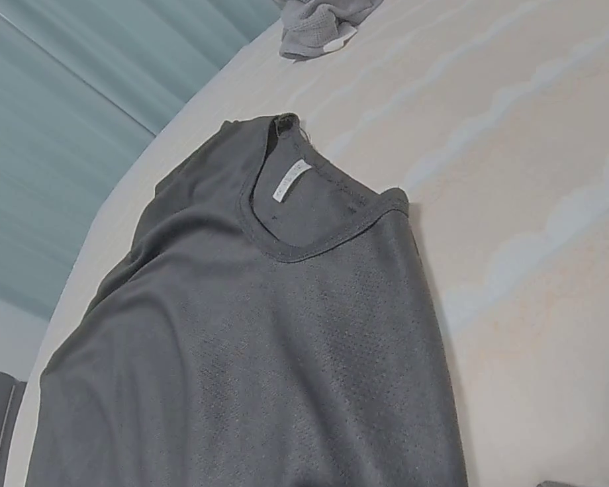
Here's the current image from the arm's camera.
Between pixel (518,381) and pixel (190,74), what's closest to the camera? pixel (518,381)
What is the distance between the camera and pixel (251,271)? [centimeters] 20.0 centimeters
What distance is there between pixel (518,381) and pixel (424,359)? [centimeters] 2.9 centimeters
